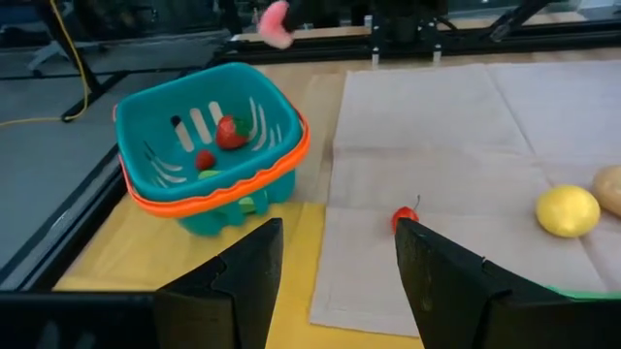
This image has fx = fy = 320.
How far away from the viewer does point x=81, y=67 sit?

84.0 in.

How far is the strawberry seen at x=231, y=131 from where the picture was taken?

15.8 in.

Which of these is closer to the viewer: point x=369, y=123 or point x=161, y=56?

Point x=369, y=123.

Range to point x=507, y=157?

13.9 in.

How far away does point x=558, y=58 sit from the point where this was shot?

19.8 in.

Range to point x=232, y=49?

25.3 in.

